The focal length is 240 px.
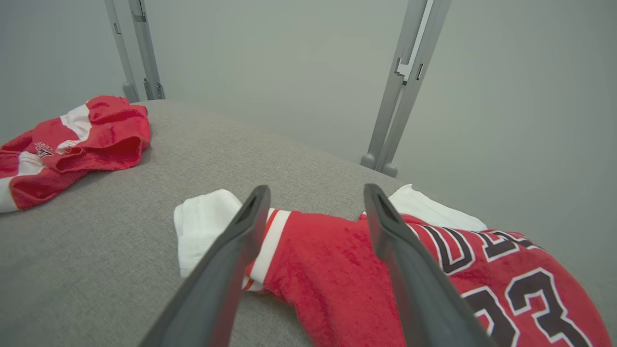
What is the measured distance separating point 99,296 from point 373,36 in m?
0.66

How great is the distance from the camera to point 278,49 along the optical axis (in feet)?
2.30

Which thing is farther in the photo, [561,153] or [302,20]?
[302,20]

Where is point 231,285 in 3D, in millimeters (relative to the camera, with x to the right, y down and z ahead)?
(-22, 32, 67)

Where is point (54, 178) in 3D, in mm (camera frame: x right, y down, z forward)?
(-292, 5, 259)

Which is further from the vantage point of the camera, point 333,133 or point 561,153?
point 333,133

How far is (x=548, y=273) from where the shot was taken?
0.17 meters

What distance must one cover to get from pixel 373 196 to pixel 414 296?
0.142ft

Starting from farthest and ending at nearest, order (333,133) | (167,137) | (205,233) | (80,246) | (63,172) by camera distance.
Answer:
1. (333,133)
2. (167,137)
3. (63,172)
4. (80,246)
5. (205,233)

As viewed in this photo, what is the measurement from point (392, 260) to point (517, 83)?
0.59 meters

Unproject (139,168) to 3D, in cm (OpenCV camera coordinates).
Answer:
(-23.0, -0.7, 31.7)

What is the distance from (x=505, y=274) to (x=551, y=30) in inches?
19.78

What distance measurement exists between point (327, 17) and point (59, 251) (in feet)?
2.19

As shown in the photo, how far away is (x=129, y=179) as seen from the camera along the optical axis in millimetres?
298

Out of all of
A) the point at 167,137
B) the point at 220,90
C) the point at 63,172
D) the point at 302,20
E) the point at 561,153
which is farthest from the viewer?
the point at 220,90

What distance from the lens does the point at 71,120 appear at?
1.174ft

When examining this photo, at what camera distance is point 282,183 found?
322mm

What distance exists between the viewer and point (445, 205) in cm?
34.8

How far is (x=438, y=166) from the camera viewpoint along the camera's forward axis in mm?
614

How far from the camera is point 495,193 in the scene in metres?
0.57

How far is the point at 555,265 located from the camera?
0.17m

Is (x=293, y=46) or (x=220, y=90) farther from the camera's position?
(x=220, y=90)

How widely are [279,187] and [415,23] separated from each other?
0.48m
